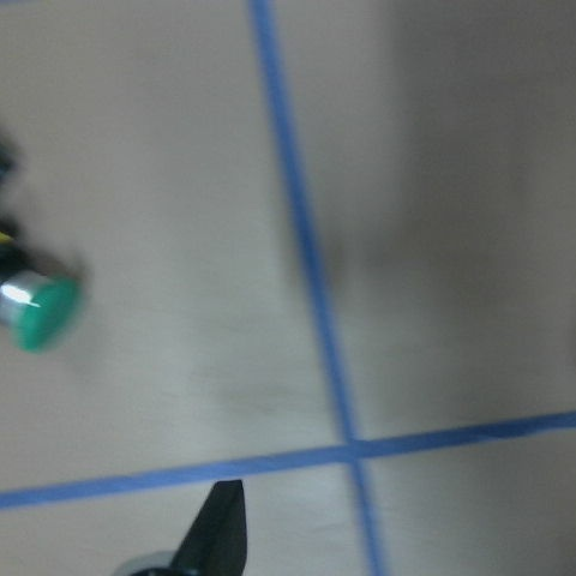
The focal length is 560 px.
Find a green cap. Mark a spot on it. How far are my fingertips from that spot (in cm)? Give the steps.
Where the fingertips would meet: at (410, 489), depth ≈ 16.0 cm
Green cap: at (45, 317), depth ≈ 25.7 cm
Forward = object depth − fingertip depth = 25.7 − 16.0 = 9.7 cm
Right of the fingertips ≈ -16.1 cm
Down from the fingertips ≈ -4.5 cm
Distance = √(forward² + right² + down²) = √(9.7² + (-16.1)² + (-4.5)²) = 19.3 cm
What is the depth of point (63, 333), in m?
0.278
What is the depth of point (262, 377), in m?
0.286
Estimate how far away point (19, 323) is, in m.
0.250
